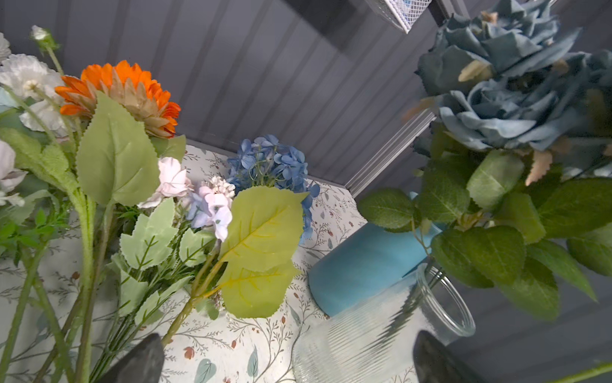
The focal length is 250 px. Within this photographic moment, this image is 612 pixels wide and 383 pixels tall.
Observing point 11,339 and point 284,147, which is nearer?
point 11,339

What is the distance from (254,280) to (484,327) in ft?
1.925

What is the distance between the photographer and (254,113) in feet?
1.741

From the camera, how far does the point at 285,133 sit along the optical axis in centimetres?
60.5

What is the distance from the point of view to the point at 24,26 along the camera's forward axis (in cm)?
29.9

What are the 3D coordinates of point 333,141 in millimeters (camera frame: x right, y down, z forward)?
(70, -124, 699)

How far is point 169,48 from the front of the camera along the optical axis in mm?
384

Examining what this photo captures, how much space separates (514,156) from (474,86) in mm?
52

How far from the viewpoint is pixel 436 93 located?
213mm

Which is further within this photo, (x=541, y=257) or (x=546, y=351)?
(x=546, y=351)

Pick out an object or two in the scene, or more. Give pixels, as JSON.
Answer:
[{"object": "clear ribbed glass vase", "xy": [363, 351]}]

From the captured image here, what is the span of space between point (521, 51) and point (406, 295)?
0.674ft

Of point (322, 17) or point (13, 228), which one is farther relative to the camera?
point (322, 17)

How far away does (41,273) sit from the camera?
0.695ft

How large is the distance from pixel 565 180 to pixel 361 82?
474 mm

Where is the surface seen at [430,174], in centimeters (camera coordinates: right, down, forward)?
(9.6, -1.2, 20.5)

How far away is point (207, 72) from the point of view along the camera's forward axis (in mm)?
434

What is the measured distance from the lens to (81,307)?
0.640 feet
